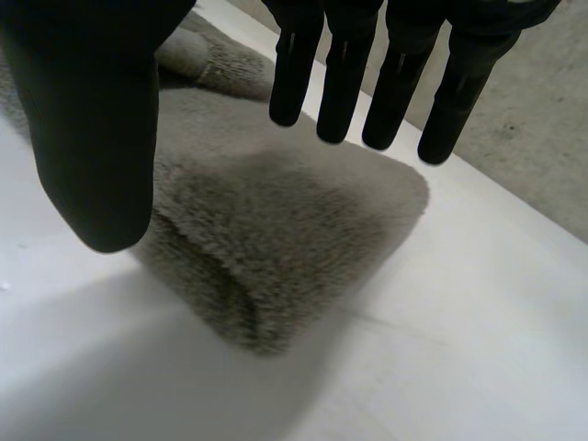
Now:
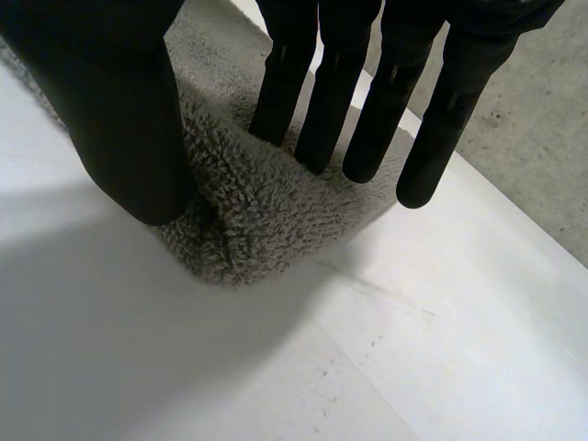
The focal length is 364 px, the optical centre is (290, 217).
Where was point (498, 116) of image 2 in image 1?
[512, 127]
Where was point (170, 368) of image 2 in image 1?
[187, 415]
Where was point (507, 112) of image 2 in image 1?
[521, 123]
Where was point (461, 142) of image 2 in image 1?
[478, 157]
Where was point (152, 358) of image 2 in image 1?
[171, 407]
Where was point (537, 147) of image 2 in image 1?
[557, 154]
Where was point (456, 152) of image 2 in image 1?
[473, 166]
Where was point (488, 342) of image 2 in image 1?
[505, 366]
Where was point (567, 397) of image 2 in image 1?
out of view
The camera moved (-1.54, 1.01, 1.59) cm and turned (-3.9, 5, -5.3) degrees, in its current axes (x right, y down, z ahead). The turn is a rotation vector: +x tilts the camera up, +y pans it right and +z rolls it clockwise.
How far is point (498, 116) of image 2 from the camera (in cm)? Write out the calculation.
Same point in image 1: (512, 127)
Lens distortion: small
With the camera's turn undone = (512, 127) rotated by (3.9, -5, 5.3) degrees = (482, 124)
Shift in x = 482 − 498 = -16 px
Pixels from centre = 482 − 290 = 192 px
Depth = (focal length × move right − pixels from centre × move ahead) / shift = (364 × (-1.54) − 192 × 1.59) / (-16) = (-560.56 − 305.28) / (-16) = -865.84 / (-16) = 54.1 cm
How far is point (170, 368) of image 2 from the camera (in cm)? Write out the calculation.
Same point in image 1: (187, 415)
Lens distortion: small
With the camera's turn undone = (187, 415) rotated by (3.9, -5, 5.3) degrees = (139, 378)
Shift in x = 139 − 170 = -31 px
Pixels from centre = 139 − 290 = -151 px
Depth = (focal length × move right − pixels from centre × move ahead) / shift = (364 × (-1.54) − (-151) × 1.59) / (-31) = (-560.56 − (-240.09)) / (-31) = -320.47 / (-31) = 10.3 cm
